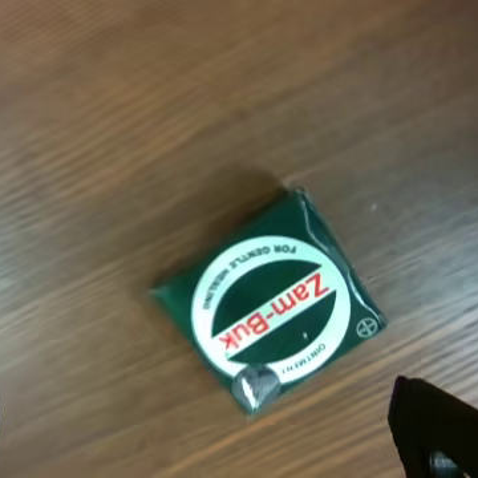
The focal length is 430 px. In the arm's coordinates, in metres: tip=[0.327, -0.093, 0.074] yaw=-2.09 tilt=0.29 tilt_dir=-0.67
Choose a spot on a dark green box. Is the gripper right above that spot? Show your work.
Dark green box: at (271, 310)
Spot straight below the gripper: (197, 310)
Offset right in the picture: about 0.026 m
Offset up in the picture: about 0.001 m
Picture right, in the arm's axes = (cos(yaw), sin(yaw)) = (cos(-2.09), sin(-2.09)) = (-0.496, -0.868)
Picture up, in the arm's axes = (-sin(yaw), cos(yaw)) = (0.868, -0.496)
Move = offset right * picture right + offset up * picture up = 0.026 * (-0.496, -0.868) + 0.001 * (0.868, -0.496) = (-0.012, -0.023) m
New position = tip + move = (0.327, -0.093) + (-0.012, -0.023) = (0.315, -0.116) m
Distance to move = sqrt((-0.012)^2 + (-0.023)^2) = 0.026 m
Lined up (within 0.02 m)? 0.026 >= 0.02, so no
